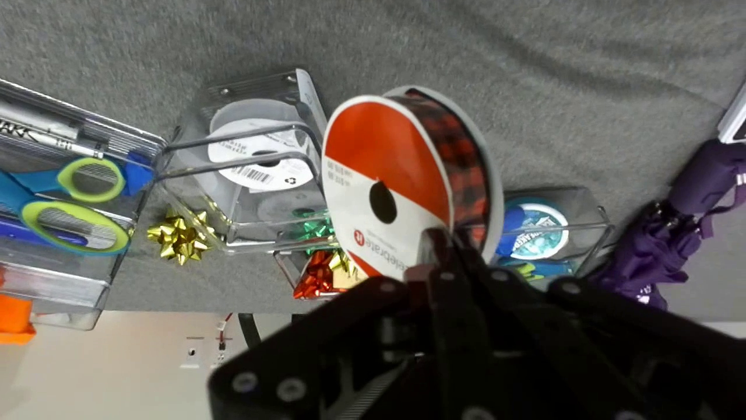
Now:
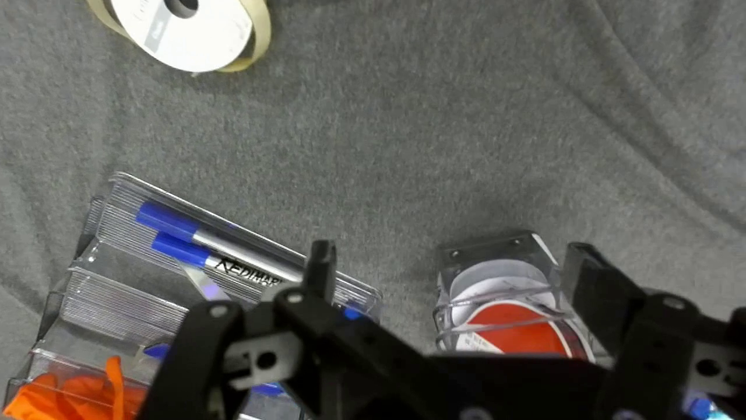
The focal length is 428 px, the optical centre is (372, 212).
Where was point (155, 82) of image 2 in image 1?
out of view
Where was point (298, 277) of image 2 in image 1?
[44, 122]
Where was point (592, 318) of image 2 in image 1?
on the gripper
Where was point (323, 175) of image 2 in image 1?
out of view
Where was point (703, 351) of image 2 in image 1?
on the gripper
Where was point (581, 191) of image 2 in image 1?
[344, 10]
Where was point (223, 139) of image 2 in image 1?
out of view
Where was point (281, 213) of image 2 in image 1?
out of view
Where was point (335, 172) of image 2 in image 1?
out of view
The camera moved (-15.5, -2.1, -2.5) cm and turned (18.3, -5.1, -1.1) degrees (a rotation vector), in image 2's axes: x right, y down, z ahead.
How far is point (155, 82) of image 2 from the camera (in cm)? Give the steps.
Match in image 1: out of view, so can't triangulate
Depth by eye ≈ 29.6 cm
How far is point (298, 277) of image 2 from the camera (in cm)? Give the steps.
Match in image 1: (44, 122)
Lens distortion: small
Without the rotation = (44, 122) rotated by (-18.3, 5.1, 1.1) degrees = (106, 256)
Parallax in x = 106 - 298 = -192 px
Pixels from centre = 106 - 372 = -266 px
Depth = (focal length × move right - pixels from centre × move ahead) / parallax = (428 × (-15.5) - (-266) × (-2.5)) / (-192) = (-6634 - 665) / (-192) = -7299 / (-192) = 38.0 cm
